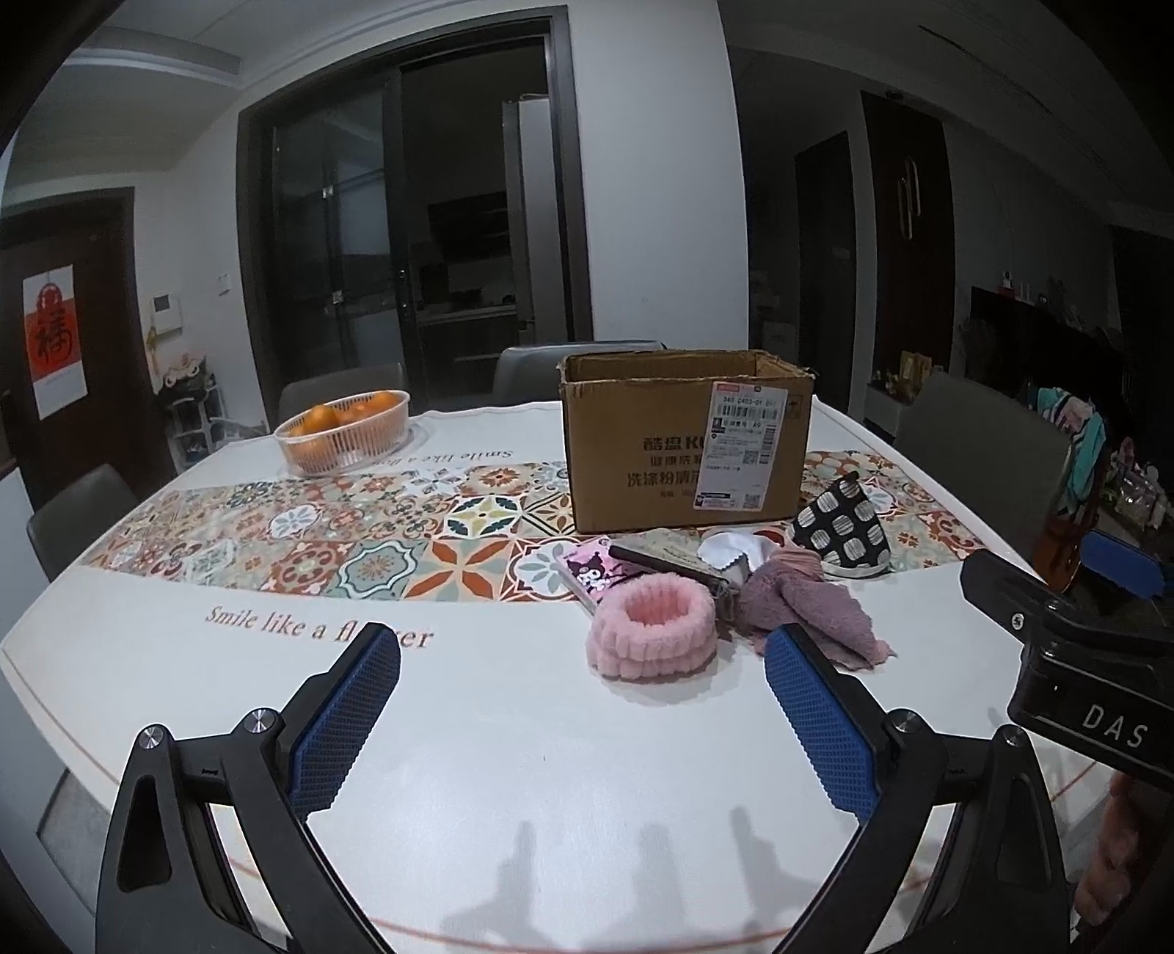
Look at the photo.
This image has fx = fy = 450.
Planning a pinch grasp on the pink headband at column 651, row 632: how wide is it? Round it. About 3 inches.
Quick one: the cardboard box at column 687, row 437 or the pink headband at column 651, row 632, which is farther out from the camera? The more distant is the cardboard box.
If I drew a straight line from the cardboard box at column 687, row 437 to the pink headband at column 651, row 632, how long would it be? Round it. They're about 8 inches apart.
